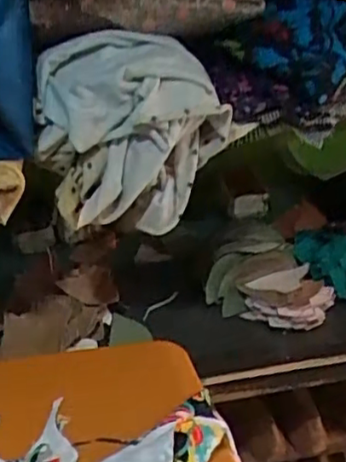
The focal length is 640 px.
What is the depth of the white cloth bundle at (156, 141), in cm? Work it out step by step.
Endpoints: (37, 124), (254, 124)
Physical size ≈ 22.6 cm
Apparent size = 254 - 37 = 217 px
Distance = focal length × physical size / apparent size = 640 × 22.6 / 217 = 66.7 cm
